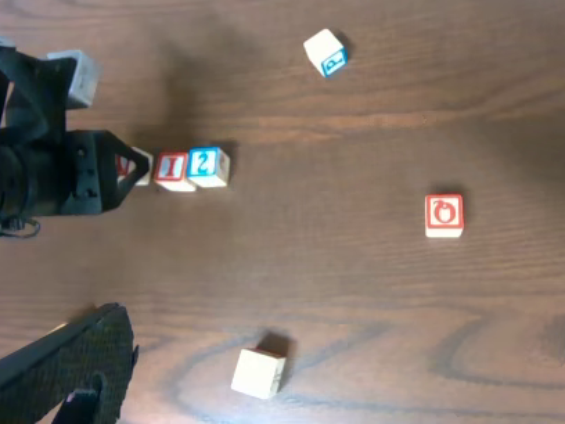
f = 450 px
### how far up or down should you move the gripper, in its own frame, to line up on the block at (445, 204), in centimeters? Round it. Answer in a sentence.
Move 11 cm down.

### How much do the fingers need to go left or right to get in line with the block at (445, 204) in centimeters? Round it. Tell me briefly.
Close to 8 cm to the right.

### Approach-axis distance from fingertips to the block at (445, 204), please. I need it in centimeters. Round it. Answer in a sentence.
It's 26 cm.

